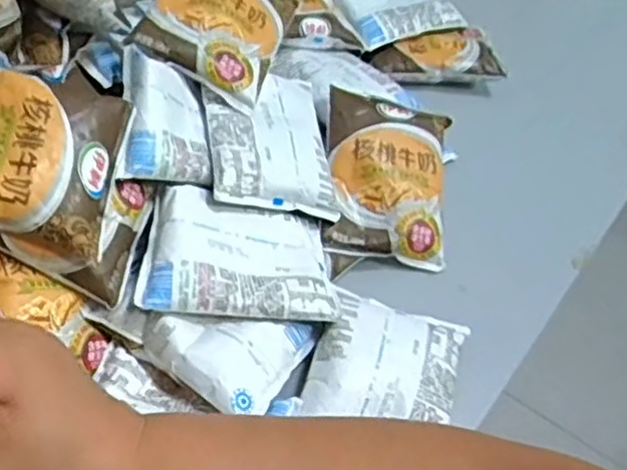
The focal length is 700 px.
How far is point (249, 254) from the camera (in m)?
0.44
